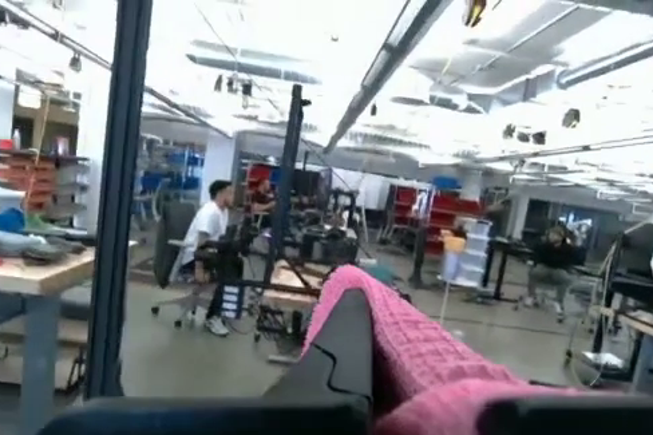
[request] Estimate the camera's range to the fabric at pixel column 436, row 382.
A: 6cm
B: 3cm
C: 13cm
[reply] A: 6cm
